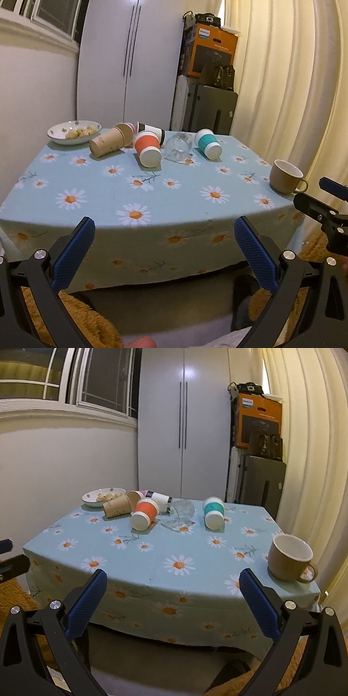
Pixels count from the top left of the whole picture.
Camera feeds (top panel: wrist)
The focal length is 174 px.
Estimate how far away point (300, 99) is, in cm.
76.8
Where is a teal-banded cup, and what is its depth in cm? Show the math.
Pixel: (209, 144)
Edges: (199, 151), (217, 138)
Span in the image = √((217 − 199)² + (151 − 138)²) = 22 px
True span ≈ 7.2 cm
Depth = focal length × true span ÷ span in the image = 174 × 7.2 ÷ 22 = 56.9 cm
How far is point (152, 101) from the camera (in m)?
1.72
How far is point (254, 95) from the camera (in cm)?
122.8
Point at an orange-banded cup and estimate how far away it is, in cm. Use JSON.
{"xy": [148, 149], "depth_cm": 42.3}
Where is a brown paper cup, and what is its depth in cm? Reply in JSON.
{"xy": [109, 144], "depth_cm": 45.7}
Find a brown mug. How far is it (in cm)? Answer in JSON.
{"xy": [285, 176], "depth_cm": 38.6}
